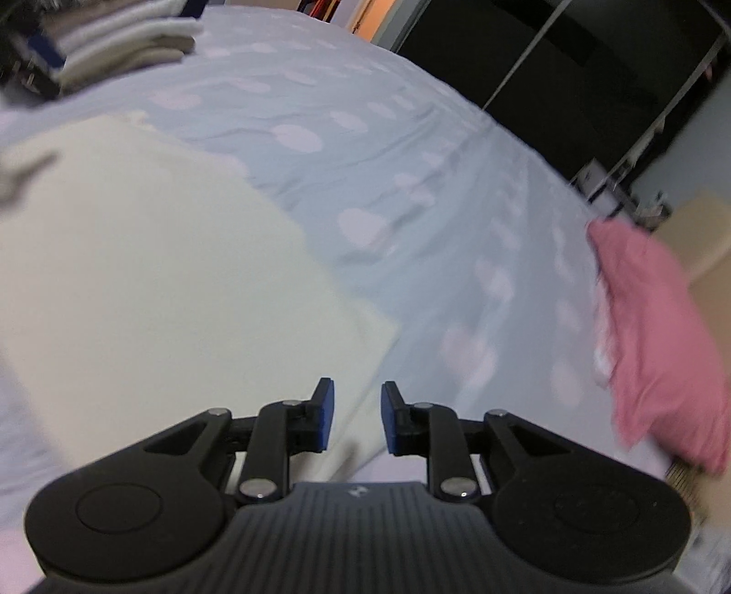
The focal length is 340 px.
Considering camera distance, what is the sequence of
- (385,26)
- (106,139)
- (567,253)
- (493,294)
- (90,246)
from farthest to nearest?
(385,26) → (567,253) → (493,294) → (106,139) → (90,246)

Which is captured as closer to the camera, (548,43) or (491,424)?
(491,424)

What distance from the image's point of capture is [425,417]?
95 mm

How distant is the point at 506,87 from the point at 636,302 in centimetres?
180.2

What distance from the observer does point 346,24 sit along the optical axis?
262.9 cm

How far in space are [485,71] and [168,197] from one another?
2165mm

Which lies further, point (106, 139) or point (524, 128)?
point (524, 128)

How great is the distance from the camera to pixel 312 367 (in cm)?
25.7

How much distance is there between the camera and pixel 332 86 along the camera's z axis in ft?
1.964

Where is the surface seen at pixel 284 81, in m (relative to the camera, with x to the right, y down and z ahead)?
(-0.144, -0.426, 0.529)

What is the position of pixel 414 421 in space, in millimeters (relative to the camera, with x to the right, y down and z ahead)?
(16, 34, 96)

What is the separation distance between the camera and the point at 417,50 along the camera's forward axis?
1748 mm

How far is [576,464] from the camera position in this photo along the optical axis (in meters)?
0.056

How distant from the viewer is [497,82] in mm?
1667

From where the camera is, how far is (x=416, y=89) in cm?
85.7

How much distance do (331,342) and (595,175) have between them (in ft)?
5.456

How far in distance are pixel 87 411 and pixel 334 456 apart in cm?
17.4
